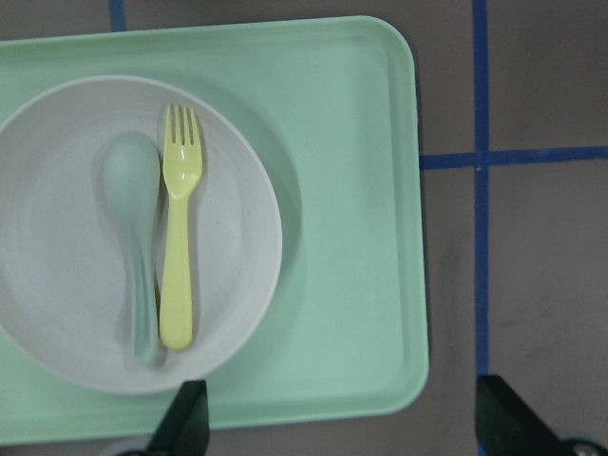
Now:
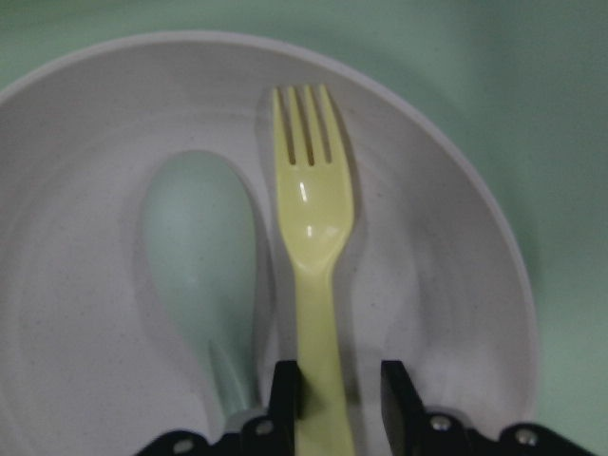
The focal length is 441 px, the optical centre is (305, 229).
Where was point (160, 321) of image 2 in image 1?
[106, 218]
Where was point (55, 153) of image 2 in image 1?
[64, 124]
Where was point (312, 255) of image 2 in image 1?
[185, 188]
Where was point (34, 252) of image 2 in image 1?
[45, 173]
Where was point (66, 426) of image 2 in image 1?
[48, 271]
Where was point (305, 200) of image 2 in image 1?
[184, 161]
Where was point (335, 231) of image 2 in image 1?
[198, 178]
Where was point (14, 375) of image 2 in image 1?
[24, 240]
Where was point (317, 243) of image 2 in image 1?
[189, 183]
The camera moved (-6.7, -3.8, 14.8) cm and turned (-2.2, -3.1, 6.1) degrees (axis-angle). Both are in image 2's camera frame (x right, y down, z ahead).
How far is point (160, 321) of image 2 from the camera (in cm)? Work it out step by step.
In image 1: (106, 218)
Lens distortion: small
Corrected for the turn = (106, 218) rotated by (2.2, 3.1, -6.1) degrees = (133, 221)
Parallax in y = 221 − 321 = -100 px
Pixels from centre = 221 − 229 = -8 px
Depth = (focal length × move down − pixels from centre × move ahead) / parallax = (441 × (-3.8) − (-8) × 14.8) / (-100) = (-1675.8 − (-118.4)) / (-100) = -1557.4 / (-100) = 15.6 cm
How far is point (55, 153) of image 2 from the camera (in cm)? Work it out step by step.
In image 1: (64, 124)
Lens distortion: small
Corrected for the turn = (64, 124) rotated by (2.2, 3.1, -6.1) degrees = (82, 134)
Parallax in x = 82 − 55 = 27 px
Pixels from centre = 82 − 305 = -223 px
Depth = (focal length × move right − pixels from centre × move ahead) / parallax = (441 × (-6.7) − (-223) × 14.8) / 27 = (-2954.7 − (-3300.4)) / 27 = 345.7 / 27 = 12.8 cm
